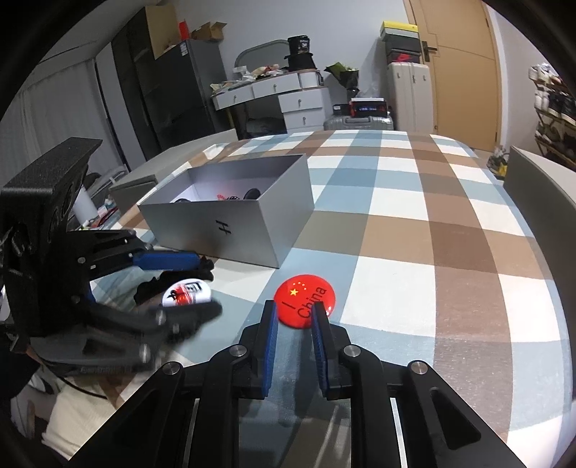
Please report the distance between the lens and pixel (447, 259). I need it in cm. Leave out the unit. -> 15.1
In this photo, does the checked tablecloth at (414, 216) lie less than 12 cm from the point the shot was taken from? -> No
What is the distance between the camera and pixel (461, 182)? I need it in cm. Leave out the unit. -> 23.6
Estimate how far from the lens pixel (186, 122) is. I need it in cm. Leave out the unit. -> 174.1
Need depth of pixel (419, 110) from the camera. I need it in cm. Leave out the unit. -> 114.2
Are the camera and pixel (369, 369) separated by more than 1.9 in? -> Yes
